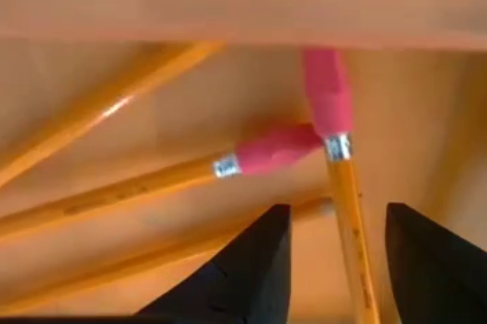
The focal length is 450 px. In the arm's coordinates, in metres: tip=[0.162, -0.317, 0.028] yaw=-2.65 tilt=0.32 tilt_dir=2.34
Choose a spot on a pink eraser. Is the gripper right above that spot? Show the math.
Pink eraser: at (276, 149)
Spot straight below the gripper: (336, 175)
Error right in the picture ≈ -0.016 m
Error up in the picture ≈ 0.003 m
Picture right, in the arm's axes = (cos(yaw), sin(yaw)) = (cos(-2.65), sin(-2.65)) = (-0.882, -0.472)
Picture up, in the arm's axes = (-sin(yaw), cos(yaw)) = (0.472, -0.882)
Move = error right × picture right + error up × picture up = -0.016 × (-0.882, -0.472) + 0.003 × (0.472, -0.882) = (0.016, 0.005) m
Target = tip + move = (0.162, -0.317) + (0.016, 0.005) = (0.178, -0.312) m
Distance to move = √(0.016² + 0.005²) = 0.017 m
Lined up (within 0.02 m)? 0.017 < 0.02, so yes
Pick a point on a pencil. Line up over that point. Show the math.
Pencil: at (329, 98)
Spot straight below the gripper: (336, 175)
Error right in the picture ≈ -0.002 m
Error up in the picture ≈ 0.020 m
Picture right, in the arm's axes = (cos(yaw), sin(yaw)) = (cos(-2.65), sin(-2.65)) = (-0.882, -0.472)
Picture up, in the arm's axes = (-sin(yaw), cos(yaw)) = (0.472, -0.882)
Move = error right × picture right + error up × picture up = -0.002 × (-0.882, -0.472) + 0.020 × (0.472, -0.882) = (0.011, -0.017) m
Target = tip + move = (0.162, -0.317) + (0.011, -0.017) = (0.173, -0.334) m
Distance to move = √(0.011² + (-0.017)²) = 0.02025 m
Lined up before the move (within 0.02 m)? 0.02025 ≥ 0.02, so no
